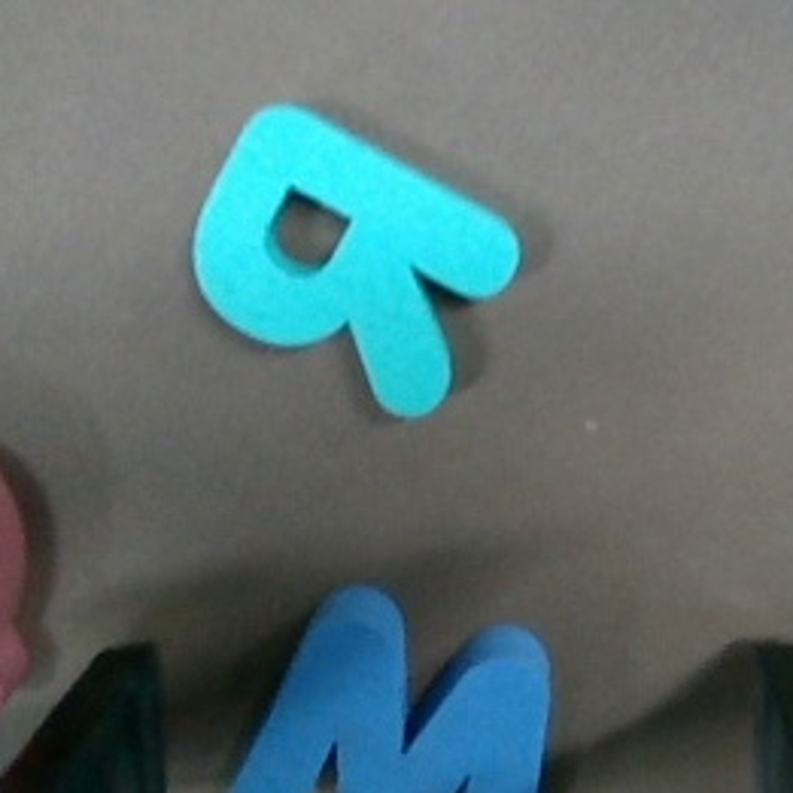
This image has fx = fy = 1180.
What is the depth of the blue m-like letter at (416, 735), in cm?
13.8
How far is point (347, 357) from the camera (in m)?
0.142
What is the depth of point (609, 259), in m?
0.140
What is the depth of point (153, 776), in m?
0.147
